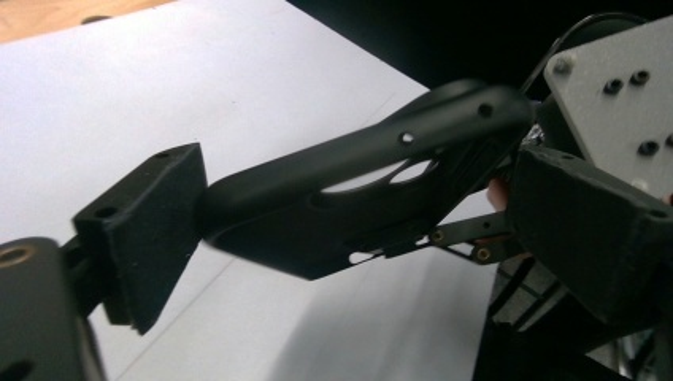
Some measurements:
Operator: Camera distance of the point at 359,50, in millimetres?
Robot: about 527 mm
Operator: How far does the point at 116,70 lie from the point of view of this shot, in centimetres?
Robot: about 34.3 cm
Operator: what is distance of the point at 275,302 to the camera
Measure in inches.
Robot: about 10.0 in
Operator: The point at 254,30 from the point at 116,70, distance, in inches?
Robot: about 7.6 in
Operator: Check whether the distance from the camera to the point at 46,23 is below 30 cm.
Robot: no
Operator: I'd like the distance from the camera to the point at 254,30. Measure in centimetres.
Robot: about 46.8 cm
